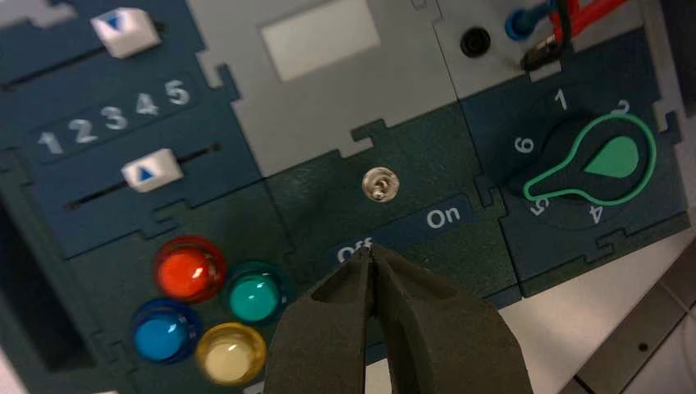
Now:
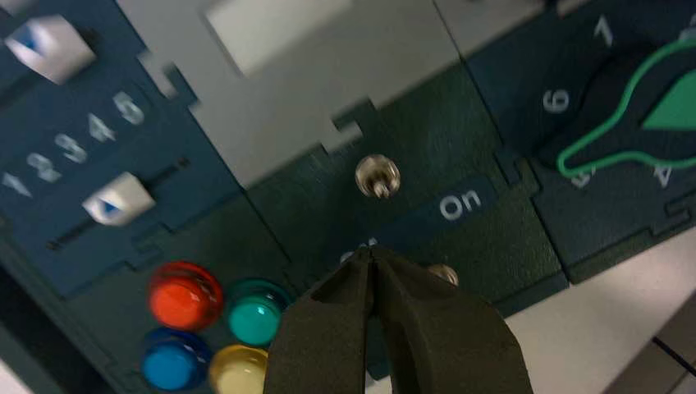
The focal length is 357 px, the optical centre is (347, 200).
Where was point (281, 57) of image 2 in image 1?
[317, 74]
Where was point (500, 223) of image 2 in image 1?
[473, 237]
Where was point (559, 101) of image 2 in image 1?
[526, 146]
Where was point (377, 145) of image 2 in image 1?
[383, 158]
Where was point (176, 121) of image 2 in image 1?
[216, 110]
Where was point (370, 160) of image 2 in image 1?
[376, 170]
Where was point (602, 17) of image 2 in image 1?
[560, 89]
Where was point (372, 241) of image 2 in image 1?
[368, 240]
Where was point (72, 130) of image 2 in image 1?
[120, 103]
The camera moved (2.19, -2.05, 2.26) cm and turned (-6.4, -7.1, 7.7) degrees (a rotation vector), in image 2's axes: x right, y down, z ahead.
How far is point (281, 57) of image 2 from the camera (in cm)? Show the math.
Same point in image 1: (317, 74)
Lens distortion: small
Corrected for the turn = (317, 74) rotated by (6.4, 7.1, -7.7) degrees = (341, 31)
Disparity in x = 341 - 281 = 60 px
Pixels from centre = 341 - 347 = -6 px
Depth = (focal length · move right - pixels from centre · move ahead) / disparity = (357 · 2.19 - (-6) · 2.26) / 60 = (781.83 - (-13.56)) / 60 = 795.39 / 60 = 13.3 cm
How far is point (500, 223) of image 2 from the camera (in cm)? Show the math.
Same point in image 1: (473, 237)
Lens distortion: small
Corrected for the turn = (473, 237) rotated by (6.4, 7.1, -7.7) degrees = (526, 177)
Disparity in y = 177 - 223 = -46 px
Pixels from centre = 177 - 200 = -23 px
Depth = (focal length · move down - pixels from centre · move ahead) / disparity = (357 · (-2.05) - (-23) · 2.26) / (-46) = (-731.85 - (-51.98)) / (-46) = -679.87 / (-46) = 14.8 cm
